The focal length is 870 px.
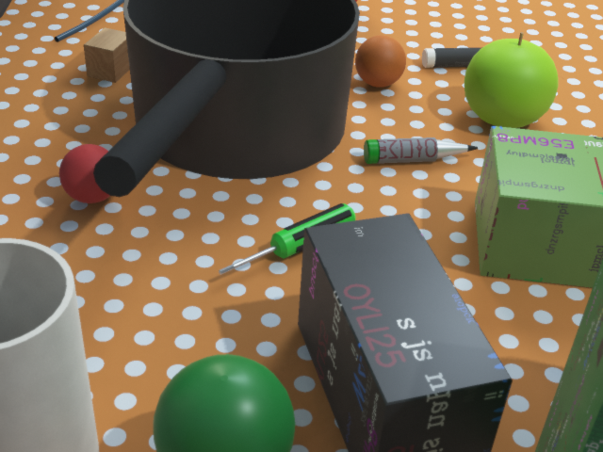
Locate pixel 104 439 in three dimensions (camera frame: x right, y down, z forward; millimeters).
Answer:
(-100, 108, 442)

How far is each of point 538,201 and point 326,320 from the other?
0.514 ft

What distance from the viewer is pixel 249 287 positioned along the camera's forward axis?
1.758ft

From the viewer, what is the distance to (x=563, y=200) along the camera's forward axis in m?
0.52

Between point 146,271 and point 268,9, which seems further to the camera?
point 268,9

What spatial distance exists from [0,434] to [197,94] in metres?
0.23

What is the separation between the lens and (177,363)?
0.48 meters

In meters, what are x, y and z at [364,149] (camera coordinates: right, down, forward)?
(0.047, -0.057, 0.650)

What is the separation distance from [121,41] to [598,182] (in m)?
0.40

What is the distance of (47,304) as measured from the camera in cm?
40.3

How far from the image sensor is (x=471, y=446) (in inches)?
16.28

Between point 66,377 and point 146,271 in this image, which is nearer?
point 66,377

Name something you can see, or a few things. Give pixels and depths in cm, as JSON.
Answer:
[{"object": "marker", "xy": [411, 150], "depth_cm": 64.1}, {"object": "pot", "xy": [251, 96], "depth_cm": 58.1}, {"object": "block", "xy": [106, 56], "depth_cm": 70.9}, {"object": "box", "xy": [396, 342], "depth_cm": 40.3}]

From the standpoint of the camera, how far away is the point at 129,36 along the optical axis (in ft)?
1.99

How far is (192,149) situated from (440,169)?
7.22 inches

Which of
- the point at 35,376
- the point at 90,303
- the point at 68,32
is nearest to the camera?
the point at 35,376

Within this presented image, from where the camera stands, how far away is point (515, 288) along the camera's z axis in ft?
1.80

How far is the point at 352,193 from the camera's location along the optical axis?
2.028 ft
